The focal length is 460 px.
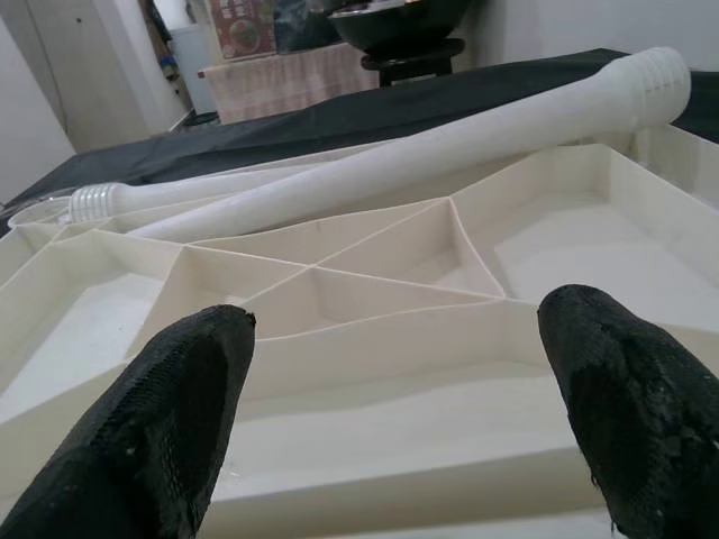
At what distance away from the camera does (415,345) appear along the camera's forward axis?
0.656 ft

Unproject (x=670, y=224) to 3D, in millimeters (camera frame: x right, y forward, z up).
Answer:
(170, 254, 26)

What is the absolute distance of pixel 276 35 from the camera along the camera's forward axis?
1.406 meters

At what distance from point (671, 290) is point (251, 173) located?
0.299 metres

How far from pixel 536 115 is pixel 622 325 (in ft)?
0.902

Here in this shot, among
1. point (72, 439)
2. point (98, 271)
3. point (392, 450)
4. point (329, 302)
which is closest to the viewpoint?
point (72, 439)

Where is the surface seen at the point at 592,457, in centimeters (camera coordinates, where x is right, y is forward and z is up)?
(4.0, 8.0, -3.2)

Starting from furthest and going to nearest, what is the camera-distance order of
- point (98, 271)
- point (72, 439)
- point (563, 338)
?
point (98, 271), point (563, 338), point (72, 439)

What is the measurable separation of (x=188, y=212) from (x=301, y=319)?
15.8 cm

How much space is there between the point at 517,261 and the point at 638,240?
69 mm

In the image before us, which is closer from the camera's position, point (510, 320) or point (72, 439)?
point (72, 439)

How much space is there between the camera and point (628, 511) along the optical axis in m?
0.070

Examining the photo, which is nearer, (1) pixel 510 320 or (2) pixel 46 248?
(1) pixel 510 320

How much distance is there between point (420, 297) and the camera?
0.216 metres

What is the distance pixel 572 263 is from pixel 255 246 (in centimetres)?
19.1

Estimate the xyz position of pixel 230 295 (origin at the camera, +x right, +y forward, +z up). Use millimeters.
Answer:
(-79, 284, -16)

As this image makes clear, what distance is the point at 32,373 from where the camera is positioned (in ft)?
0.856

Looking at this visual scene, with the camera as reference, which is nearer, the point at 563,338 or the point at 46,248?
the point at 563,338

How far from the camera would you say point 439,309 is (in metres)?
0.200

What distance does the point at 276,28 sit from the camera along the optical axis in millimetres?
1395

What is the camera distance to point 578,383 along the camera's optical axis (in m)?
0.083

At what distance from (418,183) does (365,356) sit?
160 millimetres

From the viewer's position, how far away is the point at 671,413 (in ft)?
0.204
